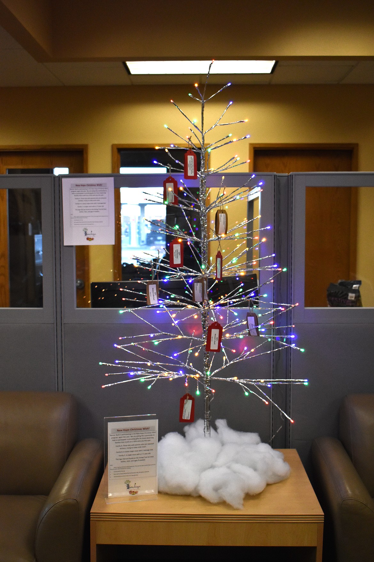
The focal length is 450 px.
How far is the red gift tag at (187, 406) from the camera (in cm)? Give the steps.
Edges: (187, 393), (186, 422)
Actual span ≈ 10.4 cm
Span in the image = √((187 - 186)² + (422 - 393)²) = 29 px
Distance from the camera = focal length · actual span / span in the image = 450 · 10.4 / 29 = 161.4 cm
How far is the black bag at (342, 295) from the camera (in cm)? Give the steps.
Edges: (326, 293), (360, 293)
Actual span ≈ 14.4 cm
Span in the image = 360 - 326 = 34 px
Distance from the camera = focal length · actual span / span in the image = 450 · 14.4 / 34 = 190.6 cm
